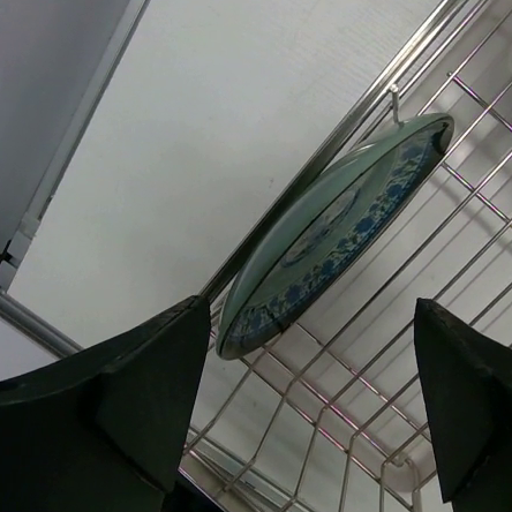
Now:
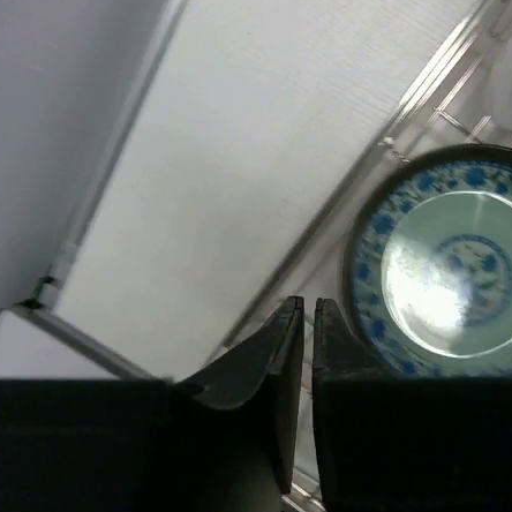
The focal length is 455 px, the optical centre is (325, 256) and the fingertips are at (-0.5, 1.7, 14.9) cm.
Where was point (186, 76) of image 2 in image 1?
[169, 36]
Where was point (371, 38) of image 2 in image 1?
[379, 2]
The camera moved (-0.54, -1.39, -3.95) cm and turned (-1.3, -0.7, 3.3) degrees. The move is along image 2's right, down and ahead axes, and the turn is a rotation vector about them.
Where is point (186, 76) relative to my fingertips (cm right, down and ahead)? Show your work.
Same point in image 1: (169, 36)
Lens distortion: small
Without the rotation = (169, 36) rotated by (1.3, 0.7, -3.3) degrees = (161, 33)
Disparity in y = 33 - 76 = -43 px
Pixels from centre = 33 - 256 = -223 px
Depth = (focal length × move down - pixels from centre × move ahead) / disparity = (455 × (-1.39) - (-223) × (-3.95)) / (-43) = (-632.45 - 880.85) / (-43) = -1513.3 / (-43) = 35.2 cm
Right of the camera ≈ -10.9 cm
Down from the camera ≈ -14.0 cm
From the fingertips = (right, down, depth) - fingertips = (-10.9, -14.0, 35.2) - (-0.5, 1.7, 14.9) = (-10.4, -15.7, 20.3) cm
Would the fingertips close on that exact spot? no
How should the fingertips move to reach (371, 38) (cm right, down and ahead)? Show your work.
Same point in image 1: (379, 2)
Lens distortion: small
Without the rotation = (379, 2) rotated by (1.3, 0.7, -3.3) degrees = (370, -15)
Disparity in y = -15 - 38 = -53 px
Pixels from centre = -15 - 256 = -271 px
Depth = (focal length × move down - pixels from centre × move ahead) / disparity = (455 × (-1.39) - (-271) × (-3.95)) / (-53) = (-632.45 - 1070.45) / (-53) = -1702.9 / (-53) = 32.1 cm
Right of the camera ≈ 3.3 cm
Down from the camera ≈ -15.6 cm
From the fingertips = (right, down, depth) - fingertips = (3.3, -15.6, 32.1) - (-0.5, 1.7, 14.9) = (3.8, -17.3, 17.2) cm
Would the fingertips close on that exact spot? no
